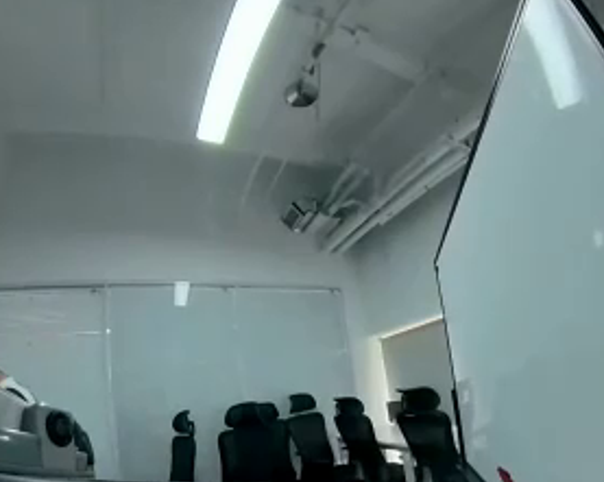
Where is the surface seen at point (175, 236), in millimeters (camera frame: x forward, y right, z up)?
(3413, -1251, 77)

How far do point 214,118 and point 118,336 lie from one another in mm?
2004

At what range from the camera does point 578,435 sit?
36.0cm

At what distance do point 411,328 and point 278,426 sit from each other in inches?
65.06

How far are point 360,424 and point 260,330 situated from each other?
4.964ft

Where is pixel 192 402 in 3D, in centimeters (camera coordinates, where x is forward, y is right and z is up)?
(279.0, -105.8, -138.4)

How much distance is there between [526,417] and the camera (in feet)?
1.808

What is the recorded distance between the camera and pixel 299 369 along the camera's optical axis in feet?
10.619

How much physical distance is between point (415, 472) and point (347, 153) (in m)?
3.234

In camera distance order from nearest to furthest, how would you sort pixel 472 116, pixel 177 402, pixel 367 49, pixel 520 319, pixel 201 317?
1. pixel 520 319
2. pixel 472 116
3. pixel 367 49
4. pixel 177 402
5. pixel 201 317

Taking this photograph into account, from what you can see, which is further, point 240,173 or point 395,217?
point 240,173

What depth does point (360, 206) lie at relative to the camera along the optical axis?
3.336m

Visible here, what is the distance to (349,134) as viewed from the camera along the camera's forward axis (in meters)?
3.503

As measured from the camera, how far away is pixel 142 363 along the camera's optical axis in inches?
111.06

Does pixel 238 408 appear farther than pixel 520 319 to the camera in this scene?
Yes

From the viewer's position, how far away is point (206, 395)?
284.9 centimetres

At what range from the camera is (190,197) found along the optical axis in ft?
11.896
